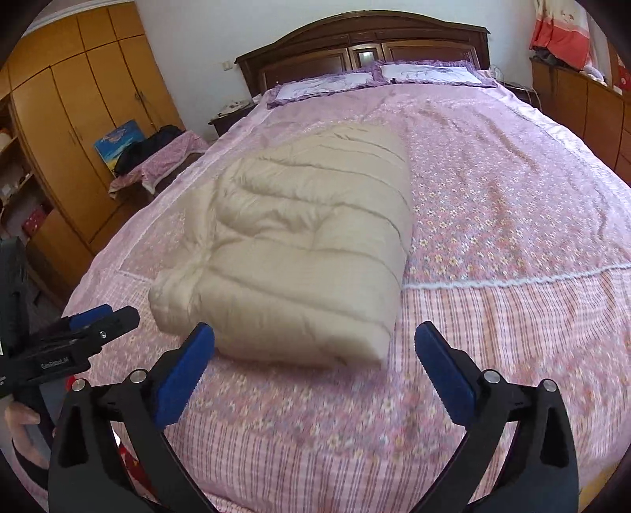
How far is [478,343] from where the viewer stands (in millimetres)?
162

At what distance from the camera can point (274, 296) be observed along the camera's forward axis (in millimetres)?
160

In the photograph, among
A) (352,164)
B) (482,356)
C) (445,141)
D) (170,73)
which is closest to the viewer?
(482,356)

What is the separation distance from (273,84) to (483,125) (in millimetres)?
1682

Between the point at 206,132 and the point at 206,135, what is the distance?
0.131 ft

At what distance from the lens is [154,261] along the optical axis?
39.9 cm

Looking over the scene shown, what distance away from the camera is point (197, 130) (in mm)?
2014

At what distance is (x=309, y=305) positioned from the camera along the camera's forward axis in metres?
0.151

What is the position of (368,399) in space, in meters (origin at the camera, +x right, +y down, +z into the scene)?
(0.044, 0.109, 0.165)

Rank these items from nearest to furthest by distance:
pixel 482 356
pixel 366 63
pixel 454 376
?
pixel 454 376 < pixel 482 356 < pixel 366 63

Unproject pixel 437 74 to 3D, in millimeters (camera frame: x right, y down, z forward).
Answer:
(744, -1101, 993)

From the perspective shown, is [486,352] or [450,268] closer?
[486,352]

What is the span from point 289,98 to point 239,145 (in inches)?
26.78

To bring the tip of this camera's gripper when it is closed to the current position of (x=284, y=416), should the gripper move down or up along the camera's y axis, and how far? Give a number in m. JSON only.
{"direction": "down", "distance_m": 0.093}

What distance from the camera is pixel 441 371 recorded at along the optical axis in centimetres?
8.1

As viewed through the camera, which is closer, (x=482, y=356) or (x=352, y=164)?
(x=482, y=356)

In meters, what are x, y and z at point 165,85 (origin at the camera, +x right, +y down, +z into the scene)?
(-1.488, -1.762, 1.649)

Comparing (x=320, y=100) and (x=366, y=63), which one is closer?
(x=320, y=100)

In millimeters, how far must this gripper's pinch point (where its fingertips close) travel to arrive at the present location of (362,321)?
31

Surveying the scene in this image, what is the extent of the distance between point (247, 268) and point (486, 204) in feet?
1.026

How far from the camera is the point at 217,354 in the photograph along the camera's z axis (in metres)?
0.230

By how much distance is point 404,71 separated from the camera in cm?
109.9

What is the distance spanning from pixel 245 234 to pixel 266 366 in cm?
12.3

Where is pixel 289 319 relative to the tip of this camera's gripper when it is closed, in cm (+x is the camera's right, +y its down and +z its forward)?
(-1.6, 0.1, 2.1)

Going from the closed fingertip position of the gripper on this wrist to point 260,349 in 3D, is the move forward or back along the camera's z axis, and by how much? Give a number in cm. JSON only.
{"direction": "forward", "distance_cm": 4.0}

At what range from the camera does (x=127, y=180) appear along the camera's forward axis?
49.19 inches

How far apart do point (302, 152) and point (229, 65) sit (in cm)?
213.4
